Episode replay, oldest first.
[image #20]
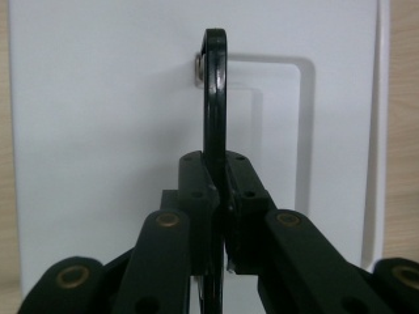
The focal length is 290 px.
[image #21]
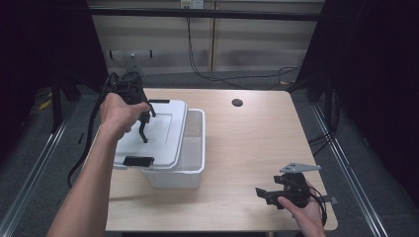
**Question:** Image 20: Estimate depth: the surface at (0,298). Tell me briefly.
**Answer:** Approximately 288 mm.

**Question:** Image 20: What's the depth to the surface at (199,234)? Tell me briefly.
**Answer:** Looks like 79 mm.

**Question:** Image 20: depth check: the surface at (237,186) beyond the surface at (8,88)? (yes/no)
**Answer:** No.

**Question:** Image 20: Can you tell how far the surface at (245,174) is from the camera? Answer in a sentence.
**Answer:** The depth is 92 mm.

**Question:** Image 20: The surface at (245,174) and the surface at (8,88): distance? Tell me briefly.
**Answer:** 281 mm

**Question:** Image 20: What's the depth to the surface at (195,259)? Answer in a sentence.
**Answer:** I'd estimate 80 mm.

